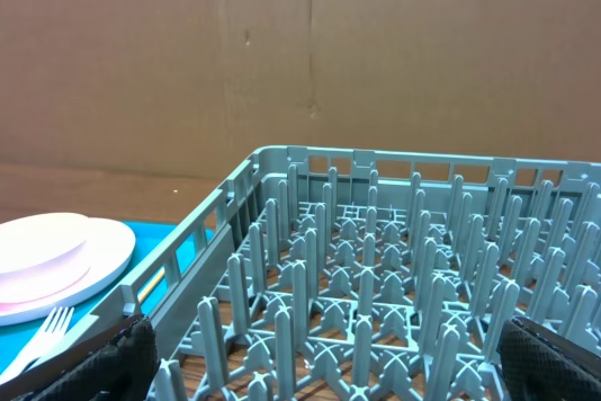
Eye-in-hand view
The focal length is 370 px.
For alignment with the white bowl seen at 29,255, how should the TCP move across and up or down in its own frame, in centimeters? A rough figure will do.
Go 30 cm left and 13 cm down.
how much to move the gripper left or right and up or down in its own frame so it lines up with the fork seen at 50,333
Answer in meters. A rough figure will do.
It's 0.25 m left and 0.17 m down.
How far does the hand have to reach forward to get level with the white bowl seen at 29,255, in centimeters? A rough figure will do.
23 cm from the fingertips.
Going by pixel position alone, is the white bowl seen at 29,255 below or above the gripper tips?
In the photo, the white bowl seen at 29,255 is above the gripper tips.
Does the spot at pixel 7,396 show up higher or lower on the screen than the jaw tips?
The spot at pixel 7,396 is lower in the image.
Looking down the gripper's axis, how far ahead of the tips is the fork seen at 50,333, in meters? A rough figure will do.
Roughly 0.17 m.
